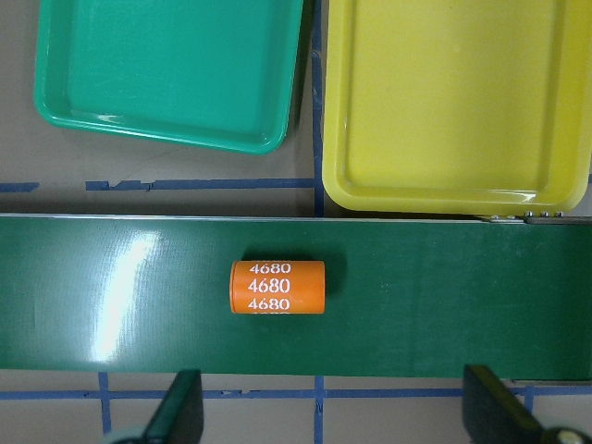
more remote of the point at (491,267) and the point at (573,389): the point at (573,389)
spatial distance the point at (534,128) to the point at (400,334): 25 centimetres
the point at (400,334) or the point at (96,413) farther away: the point at (96,413)
depth excess of the point at (429,383) over the point at (122,361): 7 centimetres
true distance the point at (491,267) to the point at (96,413): 46 centimetres
measured depth of the point at (534,128): 44 centimetres
